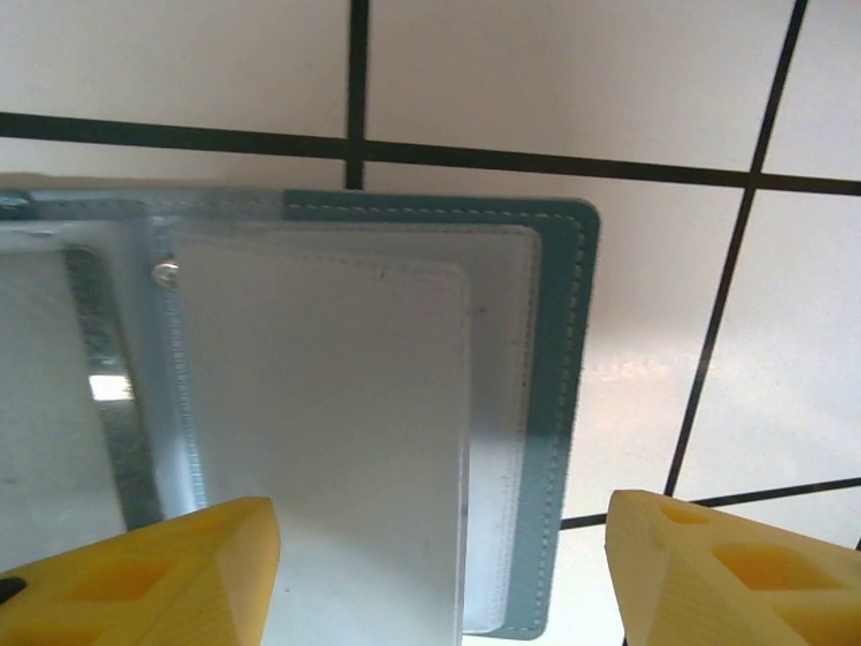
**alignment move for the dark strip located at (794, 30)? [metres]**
0.081 right, then 0.080 up

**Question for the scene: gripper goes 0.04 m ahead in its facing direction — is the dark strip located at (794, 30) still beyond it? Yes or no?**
yes

